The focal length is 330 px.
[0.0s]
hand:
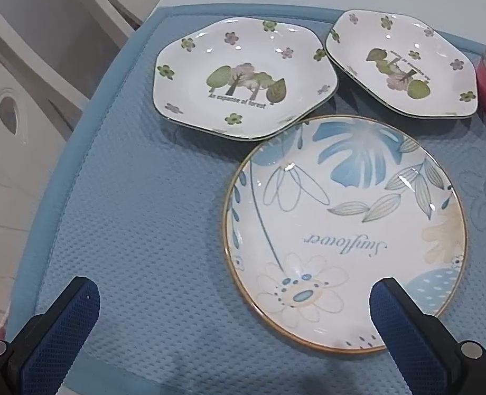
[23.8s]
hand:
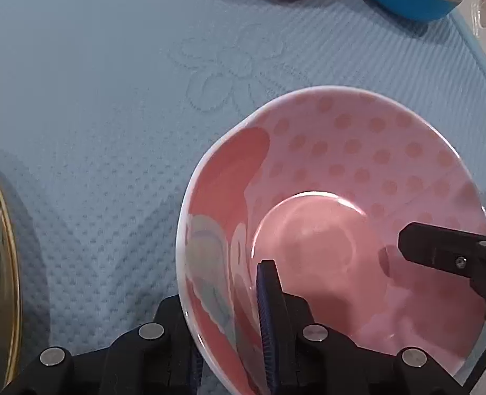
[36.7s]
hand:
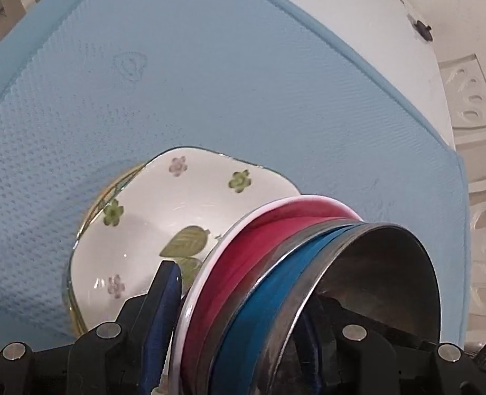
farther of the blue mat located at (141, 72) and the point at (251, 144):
the point at (251, 144)
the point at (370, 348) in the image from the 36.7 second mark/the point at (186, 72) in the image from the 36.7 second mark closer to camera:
the point at (370, 348) in the image from the 36.7 second mark
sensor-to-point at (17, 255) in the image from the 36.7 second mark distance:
7 inches
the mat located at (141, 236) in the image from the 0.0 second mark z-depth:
11 inches
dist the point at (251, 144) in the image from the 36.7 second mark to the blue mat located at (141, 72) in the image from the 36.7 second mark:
5 inches
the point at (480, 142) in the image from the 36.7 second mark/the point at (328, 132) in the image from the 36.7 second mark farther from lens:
the point at (480, 142) in the image from the 36.7 second mark
